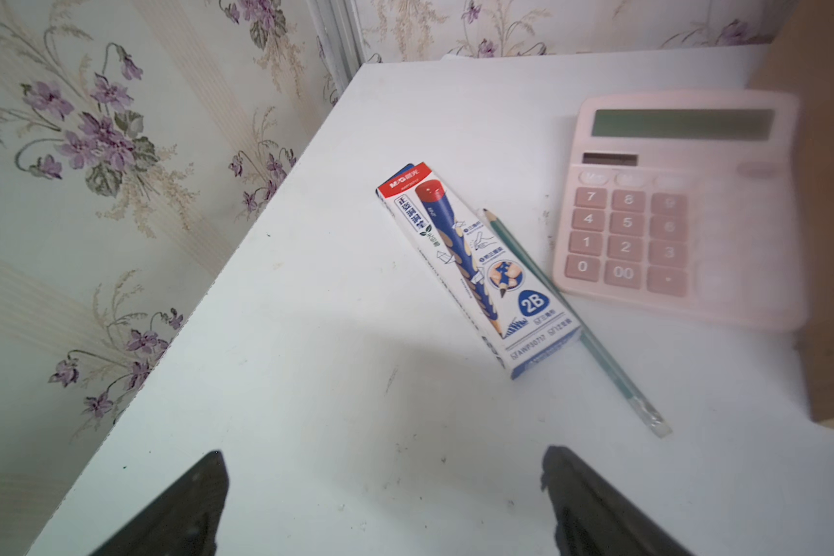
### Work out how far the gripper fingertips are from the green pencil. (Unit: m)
About 0.155 metres.

